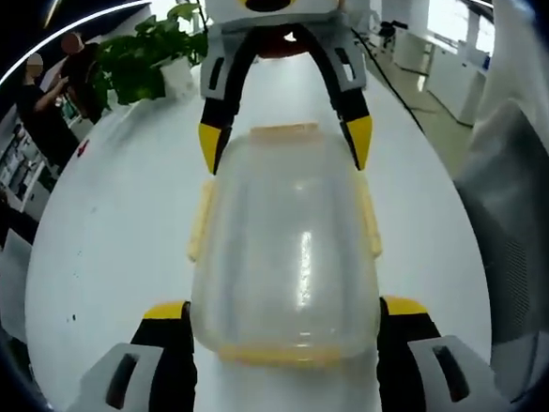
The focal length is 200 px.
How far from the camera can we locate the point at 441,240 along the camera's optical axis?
161mm

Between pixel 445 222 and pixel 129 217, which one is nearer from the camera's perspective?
pixel 445 222

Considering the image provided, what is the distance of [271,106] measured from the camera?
0.33 m

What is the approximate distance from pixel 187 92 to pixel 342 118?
454 millimetres

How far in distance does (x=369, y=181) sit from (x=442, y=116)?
2449 mm

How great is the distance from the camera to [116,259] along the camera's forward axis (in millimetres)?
209

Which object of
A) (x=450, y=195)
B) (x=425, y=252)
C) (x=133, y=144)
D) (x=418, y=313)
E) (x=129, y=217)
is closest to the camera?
(x=418, y=313)

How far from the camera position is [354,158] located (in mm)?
153

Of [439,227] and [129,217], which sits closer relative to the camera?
[439,227]

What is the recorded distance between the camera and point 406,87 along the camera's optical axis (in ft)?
6.14

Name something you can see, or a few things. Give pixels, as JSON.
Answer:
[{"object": "clear plastic food container", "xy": [284, 251]}, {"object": "yellow latches", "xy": [201, 219]}, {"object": "white table", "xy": [111, 256]}, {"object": "potted plant", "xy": [144, 53]}]

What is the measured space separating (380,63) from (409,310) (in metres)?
3.85

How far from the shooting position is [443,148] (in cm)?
125.8

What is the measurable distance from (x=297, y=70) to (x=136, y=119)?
18.91 inches

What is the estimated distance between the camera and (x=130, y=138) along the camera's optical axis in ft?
1.27

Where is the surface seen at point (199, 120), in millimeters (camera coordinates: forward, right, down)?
(347, -149, -168)

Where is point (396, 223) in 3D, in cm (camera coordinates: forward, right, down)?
(18.3, 12.9, 1.8)

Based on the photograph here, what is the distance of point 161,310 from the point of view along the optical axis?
82 mm
